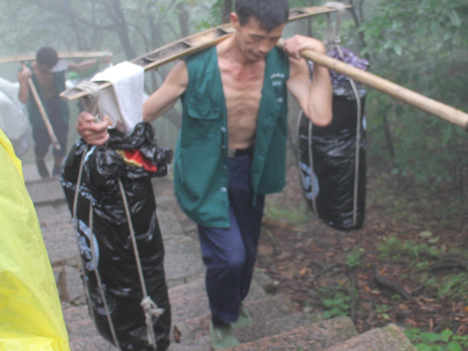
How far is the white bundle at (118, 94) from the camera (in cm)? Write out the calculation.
Endpoints: (107, 67), (129, 134)
Physical span ≈ 29.8 cm
Span in pixels = sqrt((129 - 107)^2 + (134 - 67)^2) = 71 px
Focal length ≈ 600 px
Distance = focal length * physical span / span in pixels = 600 * 29.8 / 71 = 251.8 cm
